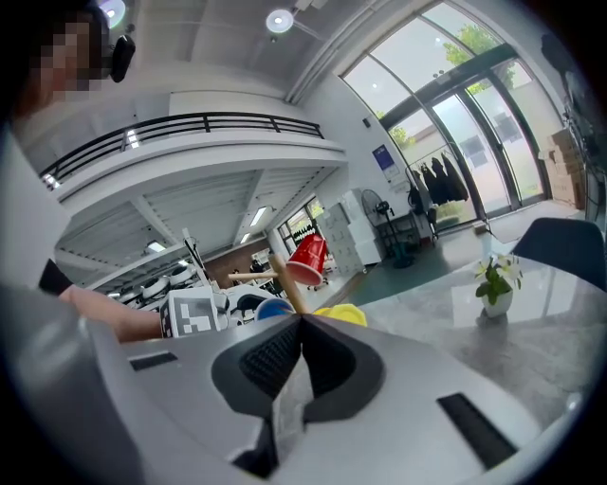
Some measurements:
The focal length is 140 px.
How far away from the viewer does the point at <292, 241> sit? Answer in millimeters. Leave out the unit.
4883
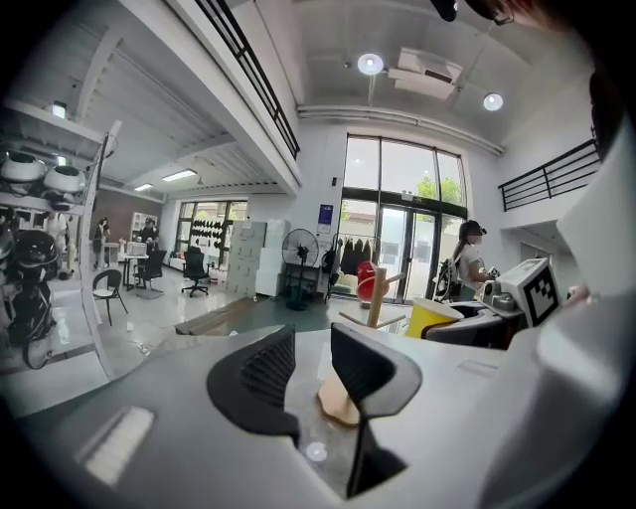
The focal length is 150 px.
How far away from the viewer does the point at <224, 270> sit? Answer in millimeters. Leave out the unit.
3796
